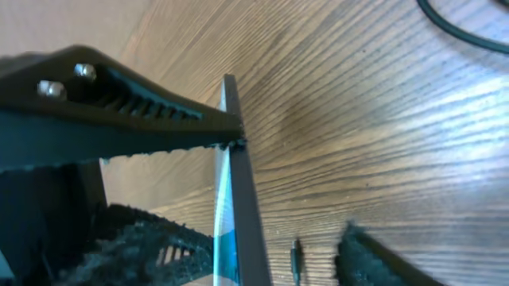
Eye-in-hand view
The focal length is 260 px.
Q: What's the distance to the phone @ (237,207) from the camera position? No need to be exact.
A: 0.08 metres
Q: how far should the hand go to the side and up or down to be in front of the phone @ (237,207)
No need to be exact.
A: left: 0.00 metres, up: 0.02 metres
